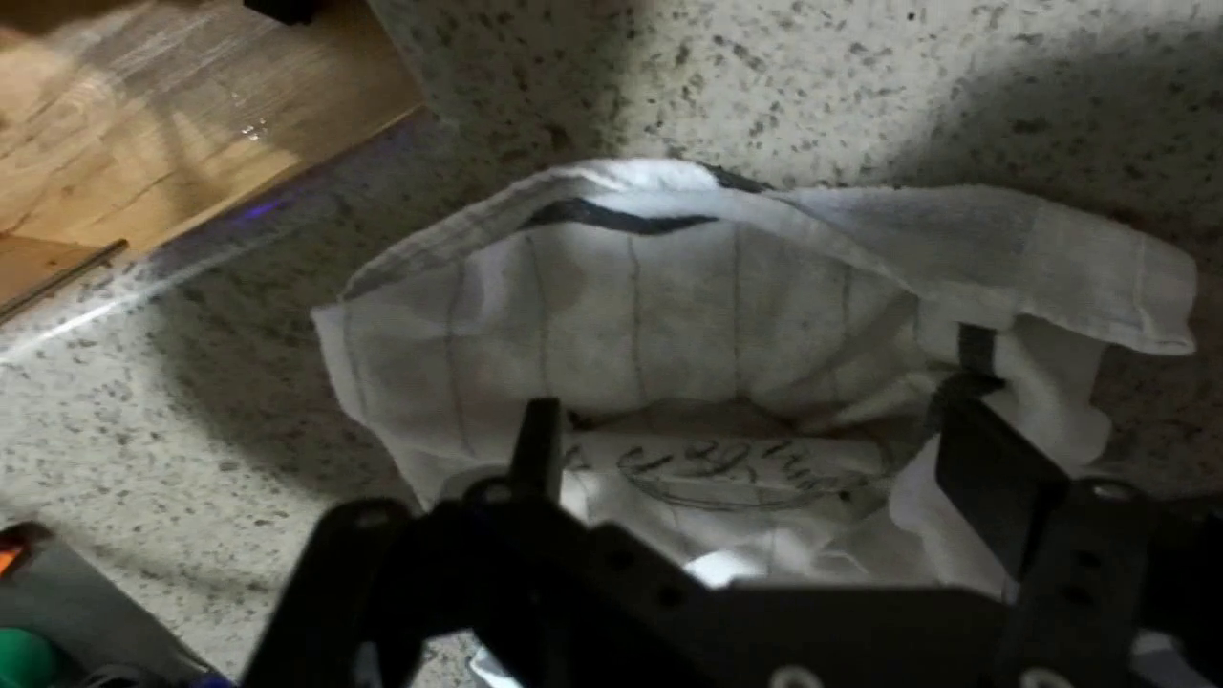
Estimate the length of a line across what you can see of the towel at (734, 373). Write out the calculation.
Physical size ≈ 26.7 cm
Edges: (320, 339), (1090, 404)
Size in pixels = √((1090 − 320)² + (404 − 339)²) = 773 px
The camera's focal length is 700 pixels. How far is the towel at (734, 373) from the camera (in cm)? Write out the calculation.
Depth = focal length × physical size ÷ size in pixels = 700 × 26.7 ÷ 773 = 24.2 cm
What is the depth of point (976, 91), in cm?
21.8
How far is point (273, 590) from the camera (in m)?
0.402
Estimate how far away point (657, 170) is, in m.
0.236
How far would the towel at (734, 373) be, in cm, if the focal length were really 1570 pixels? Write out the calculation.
Depth = focal length × physical size ÷ size in pixels = 1570 × 26.7 ÷ 773 = 54.2 cm
